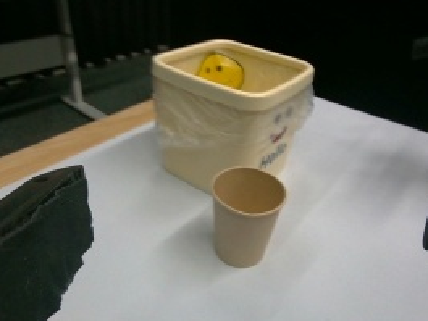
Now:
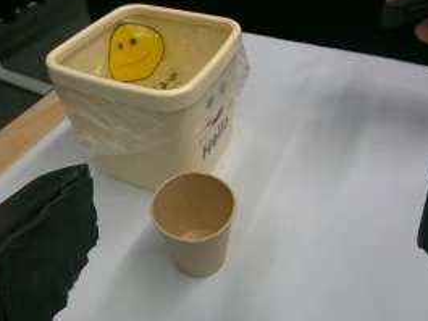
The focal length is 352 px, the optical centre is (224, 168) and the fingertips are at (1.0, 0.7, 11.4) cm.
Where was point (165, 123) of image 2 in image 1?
[238, 121]
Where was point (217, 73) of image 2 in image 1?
[289, 93]
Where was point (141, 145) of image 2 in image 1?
[211, 141]
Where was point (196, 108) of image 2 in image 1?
[266, 116]
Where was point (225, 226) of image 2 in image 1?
[274, 210]
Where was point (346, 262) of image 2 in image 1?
[378, 285]
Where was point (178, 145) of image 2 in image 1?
[243, 146]
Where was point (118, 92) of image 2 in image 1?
[206, 88]
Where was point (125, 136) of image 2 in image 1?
[200, 130]
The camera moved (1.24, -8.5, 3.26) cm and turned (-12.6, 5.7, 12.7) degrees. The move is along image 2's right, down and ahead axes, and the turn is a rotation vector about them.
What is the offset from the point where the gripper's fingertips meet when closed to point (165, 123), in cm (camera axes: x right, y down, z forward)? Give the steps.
Same point in image 1: (238, 121)
Lens distortion: small
Without the rotation = (238, 121) rotated by (12.6, -5.7, -12.7) degrees = (183, 41)
Parallax in y = 41 - 123 = -82 px
Pixels from centre = 41 - 168 = -127 px
Depth = (focal length · move down - pixels from centre · move ahead) / parallax = (352 · (-8.5) - (-127) · 3.26) / (-82) = (-2992 - (-414.02)) / (-82) = -2577.98 / (-82) = 31.4 cm
Right of the camera = (x - centre x) · depth / focal length = (165 - 224) · 31.4 / 352 = -5.3 cm
Down from the camera = (y - centre y) · depth / focal length = (123 - 168) · 31.4 / 352 = -4.0 cm
From the fingertips = (right, down, depth) - fingertips = (-5.3, -4.0, 31.4) - (1.0, 0.7, 11.4) = (-6.3, -4.7, 20.0) cm
If I closed now, would that point be between the fingertips? no
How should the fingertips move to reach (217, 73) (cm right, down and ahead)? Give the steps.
Same point in image 1: (289, 93)
Lens distortion: small
Without the rotation = (289, 93) rotated by (12.6, -5.7, -12.7) degrees = (229, -1)
Parallax in y = -1 - 73 = -74 px
Pixels from centre = -1 - 168 = -169 px
Depth = (focal length · move down - pixels from centre · move ahead) / parallax = (352 · (-8.5) - (-169) · 3.26) / (-74) = (-2992 - (-550.94)) / (-74) = -2441.06 / (-74) = 33.0 cm
Right of the camera = (x - centre x) · depth / focal length = (217 - 224) · 33.0 / 352 = -0.7 cm
Down from the camera = (y - centre y) · depth / focal length = (73 - 168) · 33.0 / 352 = -8.9 cm
From the fingertips = (right, down, depth) - fingertips = (-0.7, -8.9, 33.0) - (1.0, 0.7, 11.4) = (-1.7, -9.6, 21.6) cm
If I closed now, would that point be between the fingertips? no
